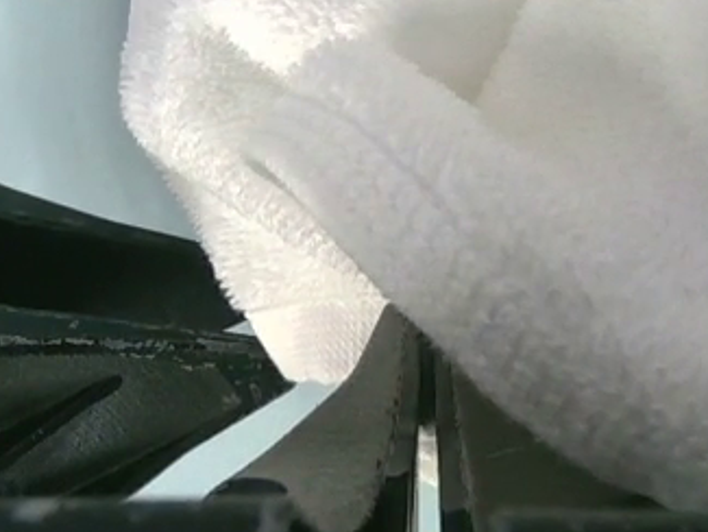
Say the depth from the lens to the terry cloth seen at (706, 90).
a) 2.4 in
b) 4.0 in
b) 4.0 in
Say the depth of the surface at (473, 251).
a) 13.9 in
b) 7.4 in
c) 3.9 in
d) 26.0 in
c) 3.9 in
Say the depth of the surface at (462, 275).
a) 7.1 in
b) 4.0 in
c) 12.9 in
b) 4.0 in
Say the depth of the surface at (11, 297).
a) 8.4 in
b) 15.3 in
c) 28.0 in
a) 8.4 in
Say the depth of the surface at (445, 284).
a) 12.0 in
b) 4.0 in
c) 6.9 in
b) 4.0 in
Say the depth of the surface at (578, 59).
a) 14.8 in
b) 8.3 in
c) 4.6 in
c) 4.6 in
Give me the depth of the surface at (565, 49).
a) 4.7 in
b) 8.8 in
a) 4.7 in
